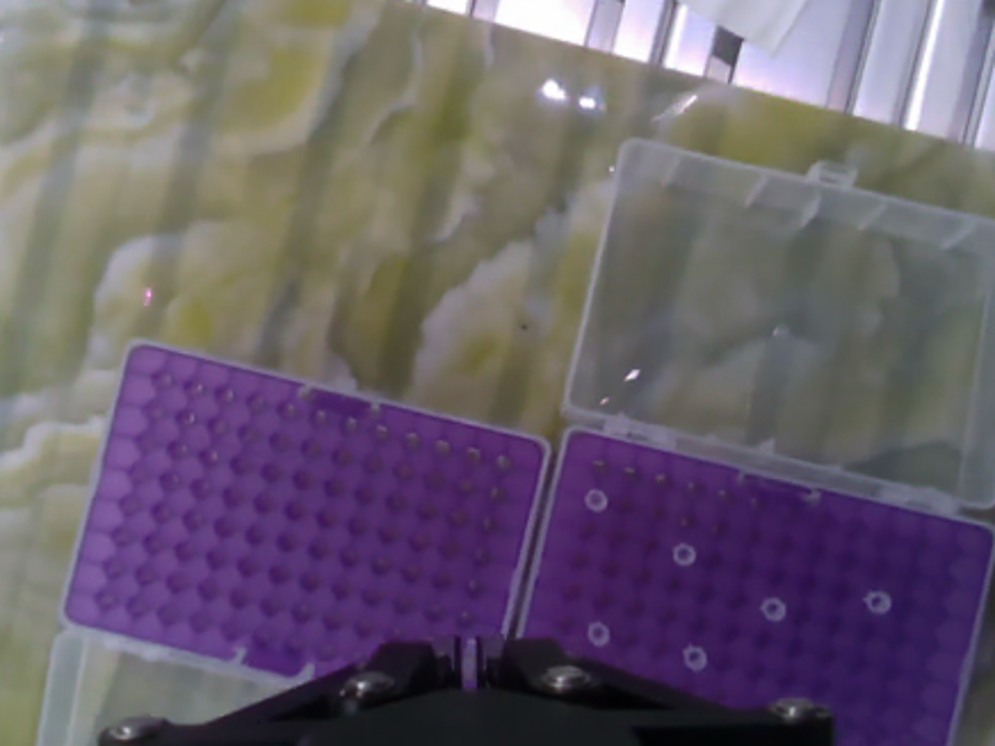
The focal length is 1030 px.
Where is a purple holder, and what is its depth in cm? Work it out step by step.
Position in the image: (765, 592)
Opposite edges: (537, 568), (968, 669)
Size in pixels = sqrt((968 - 537)^2 + (669 - 568)^2) = 443 px
Actual size: about 12.0 cm
Depth = focal length * actual size / size in pixels = 1030 * 12.0 / 443 = 27.9 cm
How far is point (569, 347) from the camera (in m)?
0.331
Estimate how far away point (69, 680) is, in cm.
33.2
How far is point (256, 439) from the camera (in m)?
0.289
